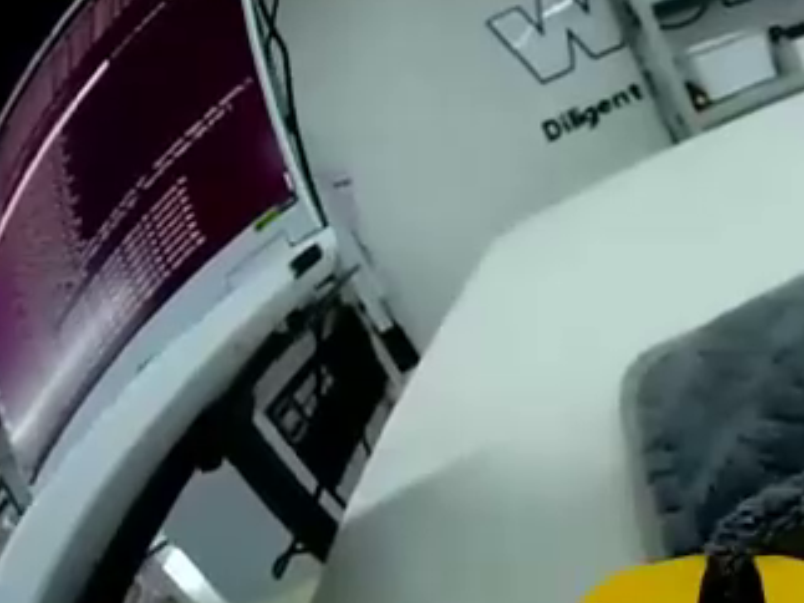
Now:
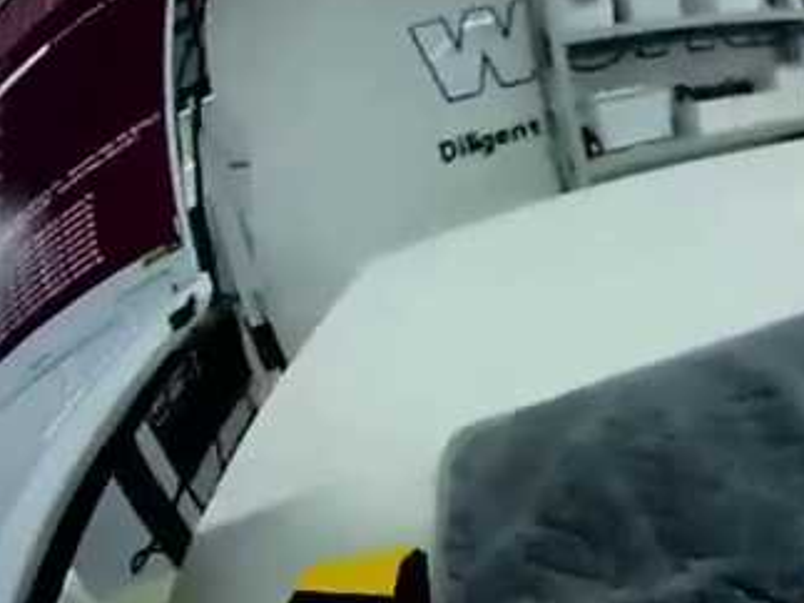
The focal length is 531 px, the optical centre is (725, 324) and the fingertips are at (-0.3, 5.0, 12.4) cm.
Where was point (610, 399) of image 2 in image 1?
out of view
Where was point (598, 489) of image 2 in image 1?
out of view
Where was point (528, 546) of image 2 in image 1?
[762, 452]
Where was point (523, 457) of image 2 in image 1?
[725, 366]
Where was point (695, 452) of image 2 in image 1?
out of view
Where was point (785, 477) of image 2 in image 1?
out of view
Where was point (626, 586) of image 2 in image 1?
out of view
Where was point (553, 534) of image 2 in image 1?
[790, 430]
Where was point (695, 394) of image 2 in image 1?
out of view
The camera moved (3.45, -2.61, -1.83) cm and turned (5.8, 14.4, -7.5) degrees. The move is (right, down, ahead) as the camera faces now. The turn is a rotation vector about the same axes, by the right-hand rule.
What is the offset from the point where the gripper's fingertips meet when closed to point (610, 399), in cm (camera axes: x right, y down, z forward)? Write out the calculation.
Same point in image 1: out of view, so can't triangulate
Depth ~ 25.8 cm
Right of the camera = (x - centre x) * depth / focal length = (610 - 725) * 25.8 / 531 = -5.6 cm
Down from the camera = (y - centre y) * depth / focal length = (399 - 324) * 25.8 / 531 = 3.6 cm
From the fingertips = (right, down, depth) - fingertips = (-5.6, 3.6, 25.8) - (-0.3, 5.0, 12.4) = (-5.3, -1.4, 13.4) cm
Between the fingers? no
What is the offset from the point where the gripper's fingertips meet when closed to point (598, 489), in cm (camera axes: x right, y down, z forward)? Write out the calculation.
Same point in image 1: out of view, so can't triangulate
Depth ~ 19.2 cm
Right of the camera ~ -4.9 cm
Down from the camera ~ 6.3 cm
From the fingertips = (right, down, depth) - fingertips = (-4.9, 6.3, 19.2) - (-0.3, 5.0, 12.4) = (-4.6, 1.3, 6.8) cm
Between the fingers? no
